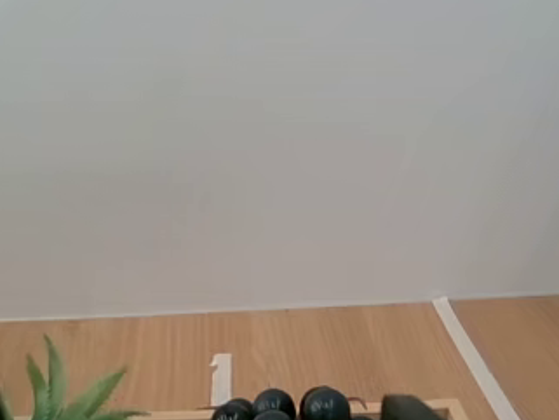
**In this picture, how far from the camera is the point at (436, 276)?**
51.0 cm

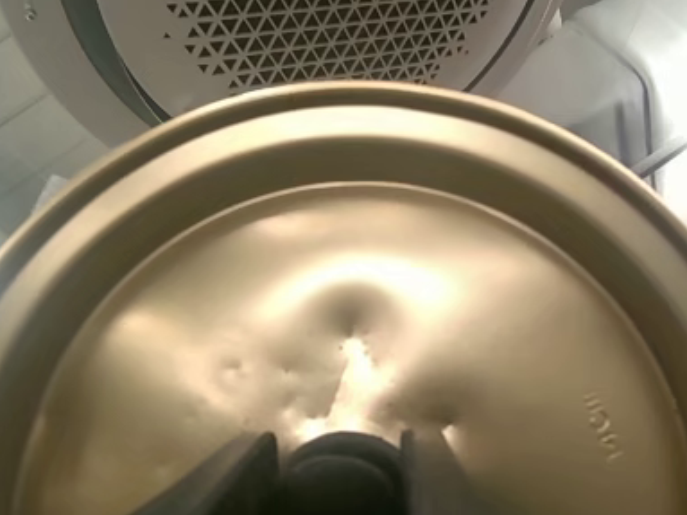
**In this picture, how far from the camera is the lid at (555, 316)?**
15.7 cm

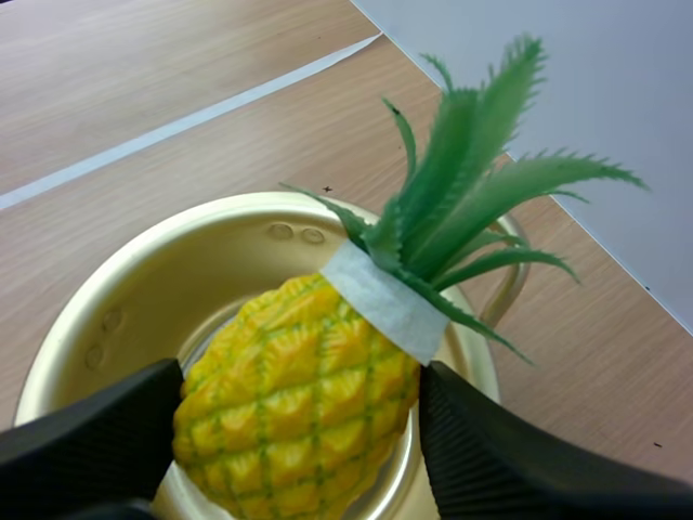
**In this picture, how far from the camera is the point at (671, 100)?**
17.5 cm

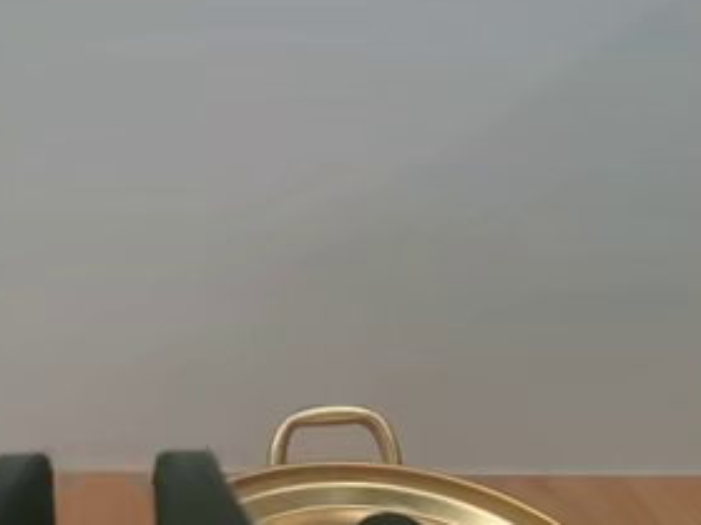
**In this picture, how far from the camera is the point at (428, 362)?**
51.8 cm

